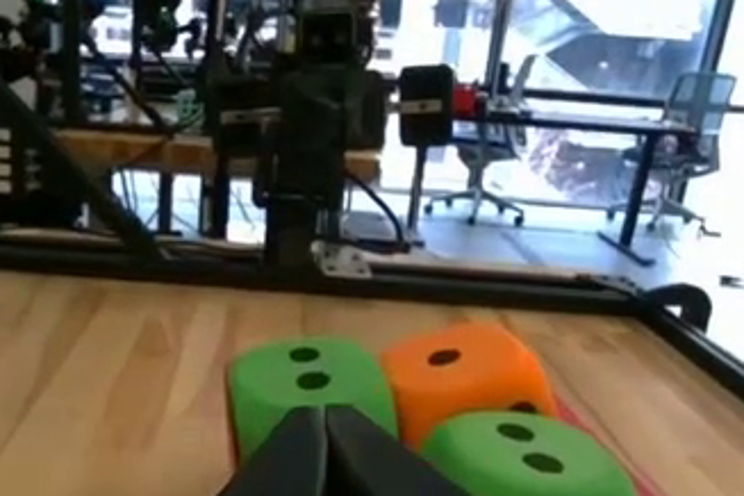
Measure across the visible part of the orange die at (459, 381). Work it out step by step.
Actual span ~ 7.1 cm
Endpoints: (394, 397), (540, 363)
Span in the image = sqrt((540 - 394)**2 + (397 - 363)**2) = 150 px
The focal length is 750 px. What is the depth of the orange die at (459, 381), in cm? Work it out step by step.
Distance = focal length * actual span / span in the image = 750 * 7.1 / 150 = 35.5 cm
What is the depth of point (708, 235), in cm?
452.8
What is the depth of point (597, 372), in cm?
62.4
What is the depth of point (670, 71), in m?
4.435
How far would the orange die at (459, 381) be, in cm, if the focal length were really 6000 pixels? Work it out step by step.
Distance = focal length * actual span / span in the image = 6000 * 7.1 / 150 = 284.0 cm
